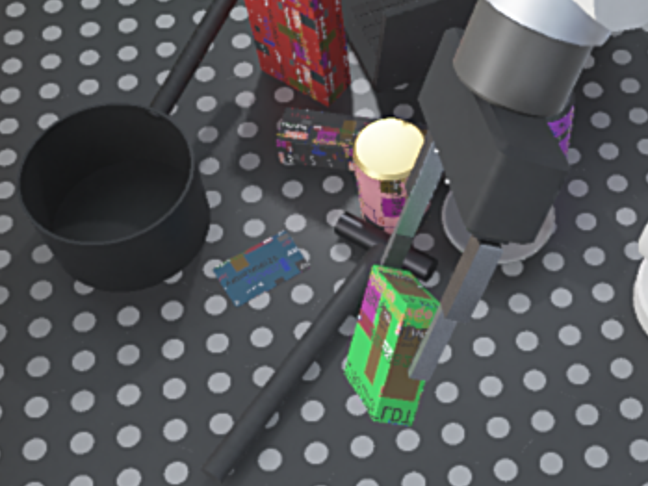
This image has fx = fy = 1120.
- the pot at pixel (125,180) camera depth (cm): 123.6
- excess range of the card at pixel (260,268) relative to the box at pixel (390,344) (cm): 48.5
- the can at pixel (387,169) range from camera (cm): 107.9
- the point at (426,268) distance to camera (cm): 111.5
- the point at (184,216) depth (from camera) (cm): 112.2
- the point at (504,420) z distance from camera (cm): 104.7
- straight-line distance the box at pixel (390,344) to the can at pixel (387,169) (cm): 42.2
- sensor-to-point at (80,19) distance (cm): 137.1
